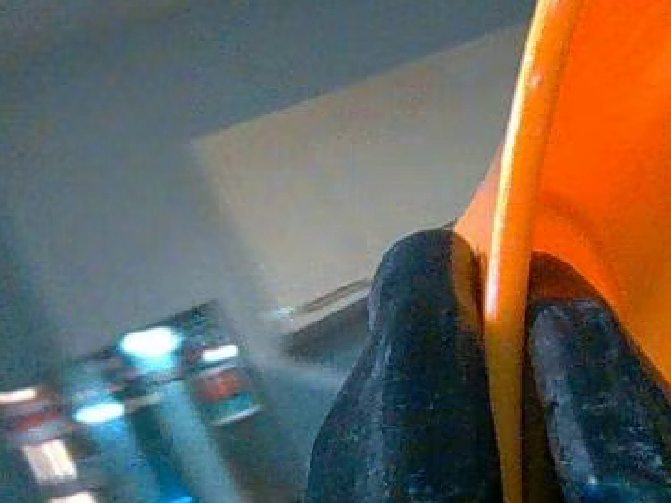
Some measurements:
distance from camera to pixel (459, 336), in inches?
about 3 in

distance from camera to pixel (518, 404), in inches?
about 3 in

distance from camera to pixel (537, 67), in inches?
about 3 in

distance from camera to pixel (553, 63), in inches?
about 3 in

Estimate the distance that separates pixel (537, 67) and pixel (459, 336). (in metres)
about 0.03 m

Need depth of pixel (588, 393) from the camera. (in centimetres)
about 6 cm

